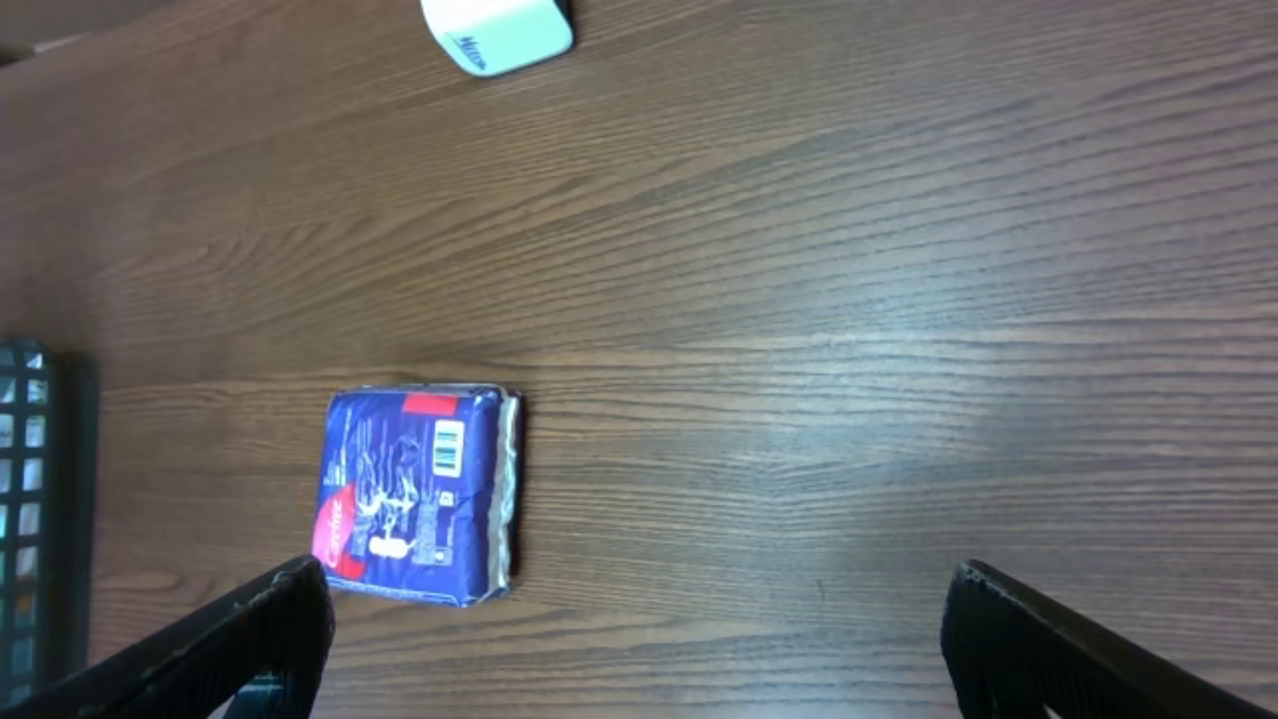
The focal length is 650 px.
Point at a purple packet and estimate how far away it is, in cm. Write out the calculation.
Location: (414, 500)
Edges: (407, 597), (426, 386)
Apparent size = √((426 − 407)² + (597 − 386)²) = 212 px
Physical size ≈ 12.9 cm
Distance = focal length × physical size / apparent size = 650 × 12.9 / 212 = 39.6 cm
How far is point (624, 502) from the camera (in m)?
0.41
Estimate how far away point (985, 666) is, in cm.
8.4
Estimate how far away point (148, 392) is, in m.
0.58
